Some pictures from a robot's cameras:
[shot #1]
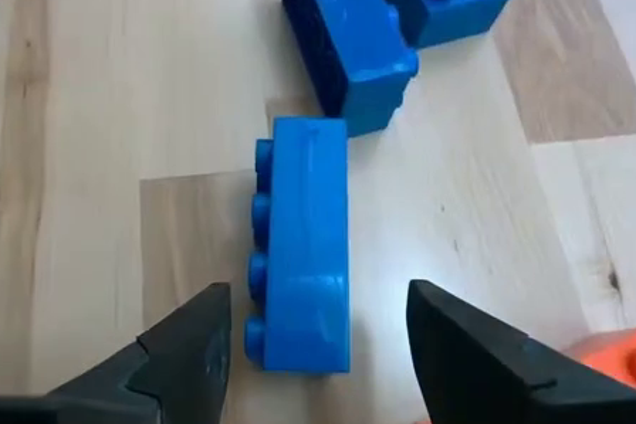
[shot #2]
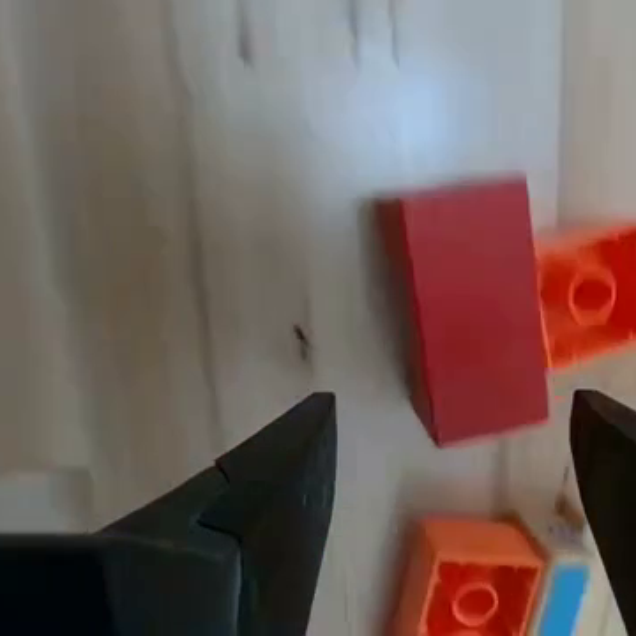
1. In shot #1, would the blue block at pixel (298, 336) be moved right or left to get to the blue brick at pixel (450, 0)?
right
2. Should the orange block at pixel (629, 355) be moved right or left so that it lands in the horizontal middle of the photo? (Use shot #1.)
left
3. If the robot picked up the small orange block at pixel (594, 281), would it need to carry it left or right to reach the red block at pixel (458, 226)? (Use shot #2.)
left
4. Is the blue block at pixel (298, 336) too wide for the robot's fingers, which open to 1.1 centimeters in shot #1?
Yes
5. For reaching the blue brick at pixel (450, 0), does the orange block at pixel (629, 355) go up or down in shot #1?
up
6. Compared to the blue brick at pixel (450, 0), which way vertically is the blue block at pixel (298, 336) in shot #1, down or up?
down
